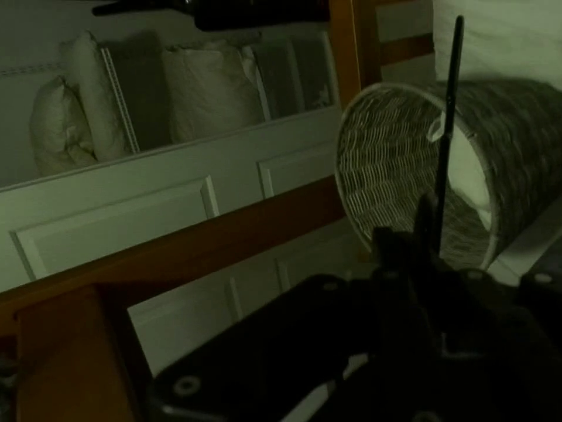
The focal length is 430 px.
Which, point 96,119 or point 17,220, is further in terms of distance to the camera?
point 96,119

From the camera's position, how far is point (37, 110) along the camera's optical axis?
1562mm

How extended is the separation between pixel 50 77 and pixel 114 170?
1.928 ft

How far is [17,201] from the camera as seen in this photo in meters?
1.22

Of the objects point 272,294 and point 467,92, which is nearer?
point 467,92

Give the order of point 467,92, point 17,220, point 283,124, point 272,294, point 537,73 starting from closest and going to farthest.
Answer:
1. point 467,92
2. point 537,73
3. point 17,220
4. point 283,124
5. point 272,294

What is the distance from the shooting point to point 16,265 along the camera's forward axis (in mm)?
1259

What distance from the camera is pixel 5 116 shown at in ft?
5.22

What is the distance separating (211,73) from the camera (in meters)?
1.65

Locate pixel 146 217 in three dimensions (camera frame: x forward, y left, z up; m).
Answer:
(1.386, 0.419, -0.019)

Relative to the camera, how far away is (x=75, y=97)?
1.60 metres

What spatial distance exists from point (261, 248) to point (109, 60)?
124.7 centimetres

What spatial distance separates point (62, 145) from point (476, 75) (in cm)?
139.9

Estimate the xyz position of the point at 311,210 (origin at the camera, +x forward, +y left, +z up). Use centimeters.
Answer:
(73.9, -5.4, 0.1)

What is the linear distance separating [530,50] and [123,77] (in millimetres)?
1500

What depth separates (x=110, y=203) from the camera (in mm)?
1332

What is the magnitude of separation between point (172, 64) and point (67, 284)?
1.27m

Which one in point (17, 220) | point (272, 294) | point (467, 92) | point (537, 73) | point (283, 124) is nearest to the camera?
point (467, 92)

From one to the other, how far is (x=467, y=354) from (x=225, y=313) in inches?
61.40

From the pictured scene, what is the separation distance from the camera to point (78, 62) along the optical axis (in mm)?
1566

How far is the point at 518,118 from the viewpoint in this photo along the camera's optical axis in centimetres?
47.7

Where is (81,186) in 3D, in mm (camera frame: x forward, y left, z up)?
(1286, 569, 71)

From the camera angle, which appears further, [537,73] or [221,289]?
[221,289]
